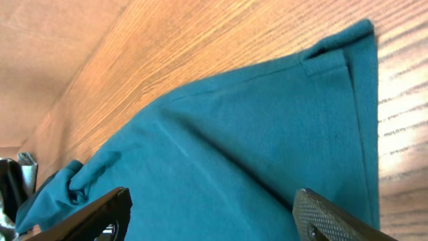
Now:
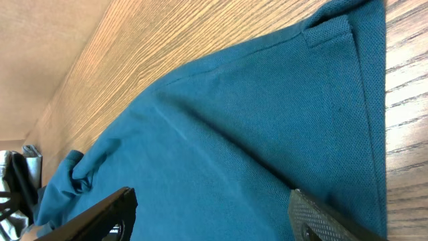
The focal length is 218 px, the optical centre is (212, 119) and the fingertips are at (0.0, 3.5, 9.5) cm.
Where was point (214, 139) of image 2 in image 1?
[215, 158]
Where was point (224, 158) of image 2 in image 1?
[224, 177]
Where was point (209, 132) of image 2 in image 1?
[211, 150]
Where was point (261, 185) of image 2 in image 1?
[259, 205]
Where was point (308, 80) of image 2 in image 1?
[306, 107]
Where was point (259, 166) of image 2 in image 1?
[258, 186]
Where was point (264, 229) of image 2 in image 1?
out of view
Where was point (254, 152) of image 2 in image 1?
[254, 172]
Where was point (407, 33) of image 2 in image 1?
[397, 69]
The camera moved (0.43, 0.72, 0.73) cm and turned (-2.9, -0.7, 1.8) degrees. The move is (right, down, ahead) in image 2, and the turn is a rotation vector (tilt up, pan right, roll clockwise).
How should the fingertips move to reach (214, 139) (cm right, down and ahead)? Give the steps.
Same point in image 1: (215, 158)
Lens distortion: small
With the camera's turn undone = (215, 158) rotated by (2.9, 0.7, -1.8) degrees = (219, 147)
Parallax in y = 147 - 139 = 8 px, too small to triangulate
Depth by eye ≈ 17.8 cm
Right of the camera = (x - centre x) × depth / focal length = (214 - 212) × 17.8 / 218 = 0.2 cm
Down from the camera = (y - centre y) × depth / focal length = (139 - 119) × 17.8 / 218 = 1.6 cm
Offset = (right, down, depth) - fingertips = (0.2, 1.6, 17.8) - (0.0, 3.5, 9.5) = (0.2, -1.9, 8.3) cm
Between the fingers? no
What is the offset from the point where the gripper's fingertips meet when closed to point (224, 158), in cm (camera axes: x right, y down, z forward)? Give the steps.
Same point in image 1: (224, 177)
Lens distortion: small
With the camera's turn undone = (224, 177) rotated by (2.9, 0.7, -1.8) degrees = (228, 165)
Parallax in y = 165 - 158 = 7 px, too small to triangulate
Depth by eye ≈ 16.8 cm
Right of the camera = (x - centre x) × depth / focal length = (224 - 212) × 16.8 / 218 = 0.9 cm
Down from the camera = (y - centre y) × depth / focal length = (158 - 119) × 16.8 / 218 = 3.0 cm
Offset = (right, down, depth) - fingertips = (0.9, 3.0, 16.8) - (0.0, 3.5, 9.5) = (0.9, -0.5, 7.3) cm
Between the fingers? no
